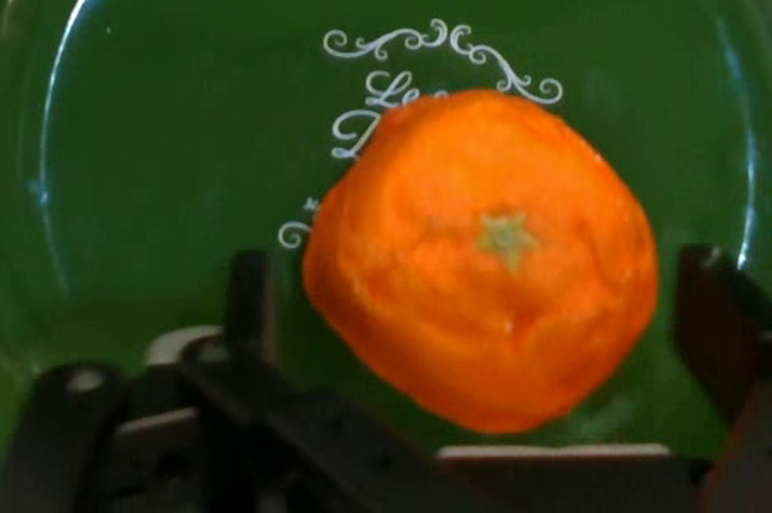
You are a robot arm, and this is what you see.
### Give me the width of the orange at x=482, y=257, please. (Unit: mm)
59

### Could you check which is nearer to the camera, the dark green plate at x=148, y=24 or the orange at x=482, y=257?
orange

